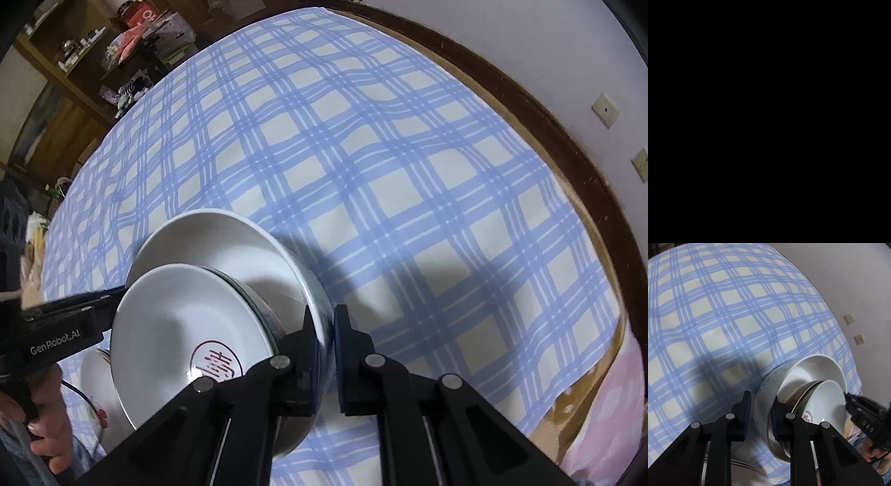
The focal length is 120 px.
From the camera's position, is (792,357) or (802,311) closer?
(792,357)

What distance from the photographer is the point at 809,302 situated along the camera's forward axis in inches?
9.60

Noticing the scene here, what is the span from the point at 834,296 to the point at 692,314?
1.056 meters

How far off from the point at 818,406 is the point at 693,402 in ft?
0.544

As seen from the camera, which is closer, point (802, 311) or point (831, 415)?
point (831, 415)

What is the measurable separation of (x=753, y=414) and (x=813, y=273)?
3.756ft

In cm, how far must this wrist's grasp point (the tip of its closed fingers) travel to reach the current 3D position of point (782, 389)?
3.2

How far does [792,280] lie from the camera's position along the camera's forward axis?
0.772 ft

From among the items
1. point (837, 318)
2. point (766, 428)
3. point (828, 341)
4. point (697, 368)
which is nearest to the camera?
point (766, 428)

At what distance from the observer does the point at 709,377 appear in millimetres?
122

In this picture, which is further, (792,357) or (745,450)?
(792,357)

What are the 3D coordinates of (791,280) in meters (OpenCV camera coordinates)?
(0.061, -0.214, 0.232)

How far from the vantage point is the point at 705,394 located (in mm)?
117

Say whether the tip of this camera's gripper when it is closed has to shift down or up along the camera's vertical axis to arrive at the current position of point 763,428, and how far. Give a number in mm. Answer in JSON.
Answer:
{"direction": "down", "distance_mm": 28}

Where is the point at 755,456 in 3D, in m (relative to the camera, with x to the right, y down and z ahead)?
(-0.018, 0.140, 0.134)

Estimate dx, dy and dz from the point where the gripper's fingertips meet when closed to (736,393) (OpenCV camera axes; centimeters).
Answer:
(-3.0, 0.1, 0.4)

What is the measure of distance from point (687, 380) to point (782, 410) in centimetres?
11.0

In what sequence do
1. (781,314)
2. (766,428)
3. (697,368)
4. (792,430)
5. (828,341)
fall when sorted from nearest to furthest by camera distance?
(792,430), (766,428), (697,368), (781,314), (828,341)

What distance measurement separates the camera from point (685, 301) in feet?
0.386

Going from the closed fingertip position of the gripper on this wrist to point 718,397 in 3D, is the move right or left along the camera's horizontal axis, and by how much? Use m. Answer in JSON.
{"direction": "left", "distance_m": 0.050}

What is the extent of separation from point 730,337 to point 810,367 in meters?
0.113

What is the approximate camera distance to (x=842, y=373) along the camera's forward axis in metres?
0.140

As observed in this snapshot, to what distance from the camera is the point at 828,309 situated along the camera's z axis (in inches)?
11.55

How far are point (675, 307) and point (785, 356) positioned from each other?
185 millimetres

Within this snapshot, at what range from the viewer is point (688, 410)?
0.344ft

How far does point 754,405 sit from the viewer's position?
0.139m

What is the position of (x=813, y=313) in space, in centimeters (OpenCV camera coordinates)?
(10.5, -12.0, 23.8)
